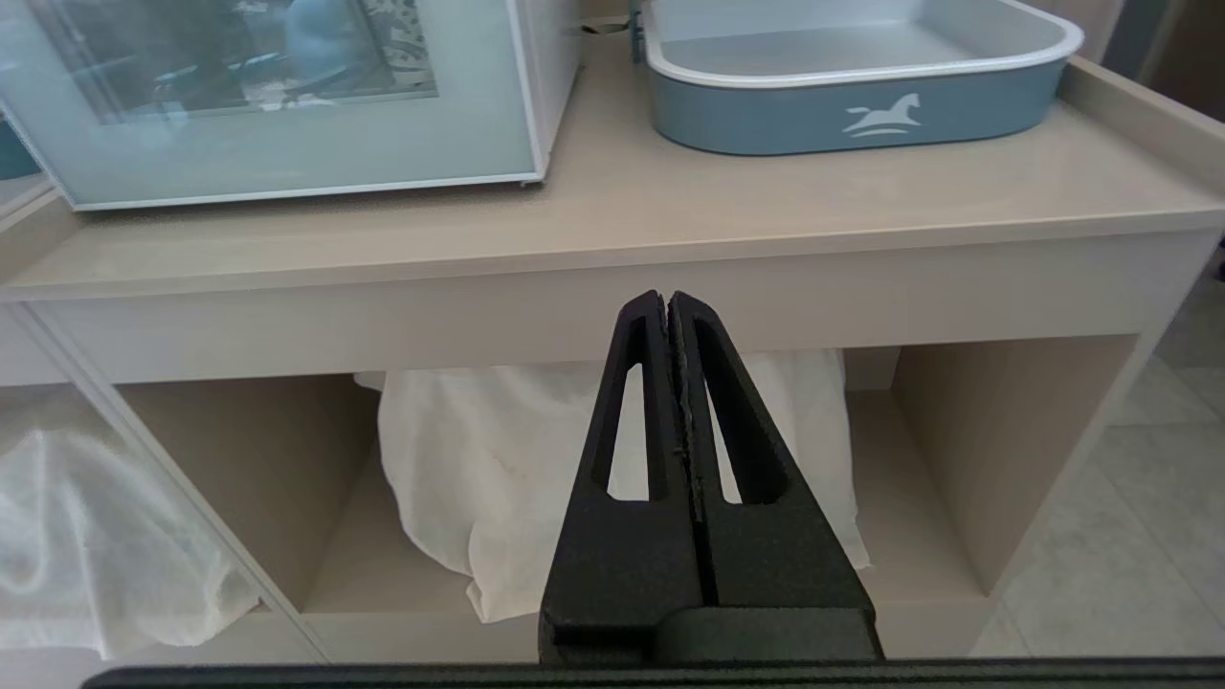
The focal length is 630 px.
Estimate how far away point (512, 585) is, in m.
0.724
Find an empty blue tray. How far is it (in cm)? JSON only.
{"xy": [841, 106], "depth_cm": 46.3}
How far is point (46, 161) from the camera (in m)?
0.459
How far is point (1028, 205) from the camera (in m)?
0.402
